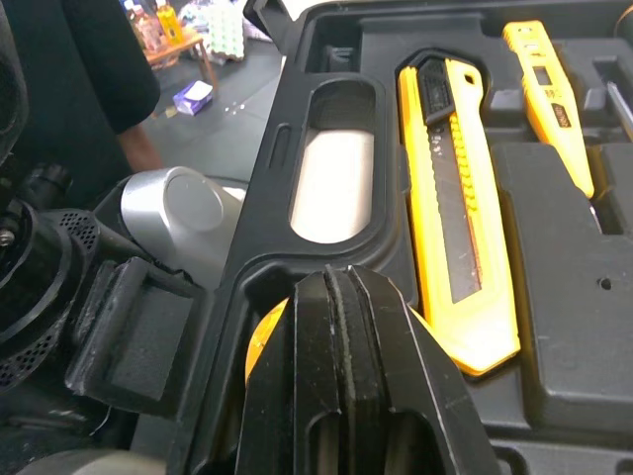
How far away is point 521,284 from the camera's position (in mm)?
108

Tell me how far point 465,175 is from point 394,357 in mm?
88

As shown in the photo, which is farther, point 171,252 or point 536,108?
point 171,252

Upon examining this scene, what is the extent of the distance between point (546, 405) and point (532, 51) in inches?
5.96

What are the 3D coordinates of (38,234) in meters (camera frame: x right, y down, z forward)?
(-0.149, -0.003, 0.205)

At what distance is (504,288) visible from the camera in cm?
10.7

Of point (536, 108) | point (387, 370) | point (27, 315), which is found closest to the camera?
point (387, 370)

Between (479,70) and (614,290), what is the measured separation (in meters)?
0.11

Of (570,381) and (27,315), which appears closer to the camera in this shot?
(570,381)

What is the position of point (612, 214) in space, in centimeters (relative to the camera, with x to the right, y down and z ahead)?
(9.2, -0.8, 12.0)

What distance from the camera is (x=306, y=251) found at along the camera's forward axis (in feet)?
0.38

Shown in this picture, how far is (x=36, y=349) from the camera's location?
0.669 feet

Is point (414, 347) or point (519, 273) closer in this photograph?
point (414, 347)

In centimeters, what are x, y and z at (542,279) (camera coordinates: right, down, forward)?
(6.2, 1.1, 10.7)

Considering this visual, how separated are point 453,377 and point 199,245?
0.29 metres

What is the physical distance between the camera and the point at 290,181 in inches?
5.19

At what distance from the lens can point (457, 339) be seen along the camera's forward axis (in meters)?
0.10

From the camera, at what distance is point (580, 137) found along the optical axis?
138 mm

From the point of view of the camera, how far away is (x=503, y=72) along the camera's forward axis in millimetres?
165

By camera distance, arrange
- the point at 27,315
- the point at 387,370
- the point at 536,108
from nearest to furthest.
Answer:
the point at 387,370
the point at 536,108
the point at 27,315

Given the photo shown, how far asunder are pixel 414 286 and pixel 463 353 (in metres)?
0.02

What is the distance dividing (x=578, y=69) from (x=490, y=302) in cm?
12.2

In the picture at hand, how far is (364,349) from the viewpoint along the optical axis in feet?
0.21
